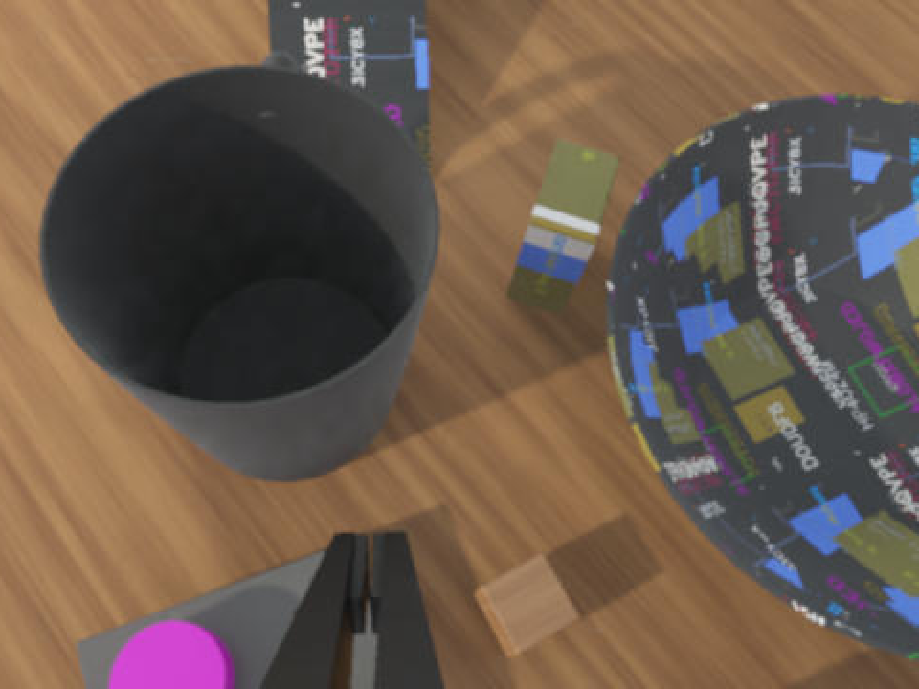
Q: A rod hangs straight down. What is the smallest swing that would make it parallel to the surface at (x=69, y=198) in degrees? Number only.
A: 3
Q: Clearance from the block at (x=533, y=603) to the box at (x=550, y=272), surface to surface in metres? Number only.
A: 0.091
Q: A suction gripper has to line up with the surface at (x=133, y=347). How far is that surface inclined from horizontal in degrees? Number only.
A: 85
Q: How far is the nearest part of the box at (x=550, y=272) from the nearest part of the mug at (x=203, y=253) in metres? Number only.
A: 0.042
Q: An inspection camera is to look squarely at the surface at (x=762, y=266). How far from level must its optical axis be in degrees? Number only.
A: 45
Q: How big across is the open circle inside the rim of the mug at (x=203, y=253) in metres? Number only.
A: 0.091
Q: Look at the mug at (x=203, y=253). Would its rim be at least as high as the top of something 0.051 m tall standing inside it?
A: Yes.
